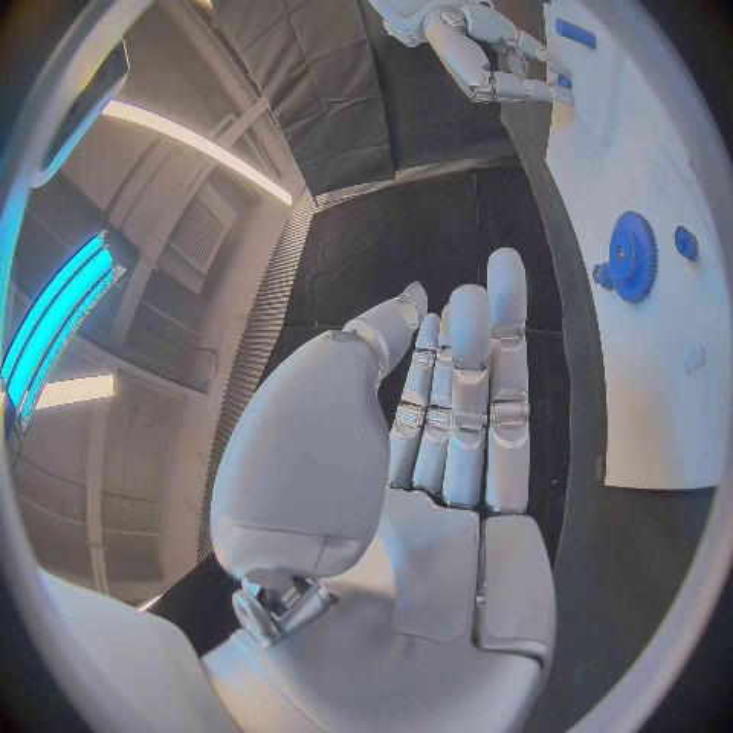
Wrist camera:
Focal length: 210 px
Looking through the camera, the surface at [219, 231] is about 5 feet away.
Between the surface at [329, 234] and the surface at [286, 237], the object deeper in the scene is the surface at [286, 237].
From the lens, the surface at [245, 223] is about 6 feet away.
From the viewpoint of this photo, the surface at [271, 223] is 6 feet away.
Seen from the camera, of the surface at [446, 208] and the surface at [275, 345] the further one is the surface at [275, 345].
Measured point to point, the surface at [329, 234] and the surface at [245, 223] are 4 feet apart.
